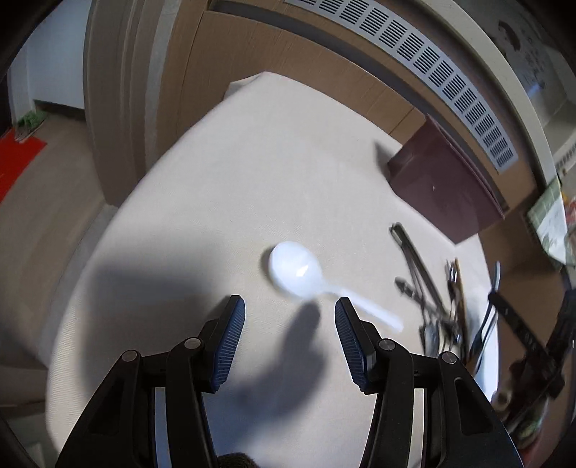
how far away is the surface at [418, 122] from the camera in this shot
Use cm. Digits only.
33.7
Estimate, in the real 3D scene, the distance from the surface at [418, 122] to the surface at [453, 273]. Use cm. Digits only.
30.0
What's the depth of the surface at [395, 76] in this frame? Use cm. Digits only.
27.8
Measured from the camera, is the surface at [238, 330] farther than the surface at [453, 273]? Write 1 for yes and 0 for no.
0
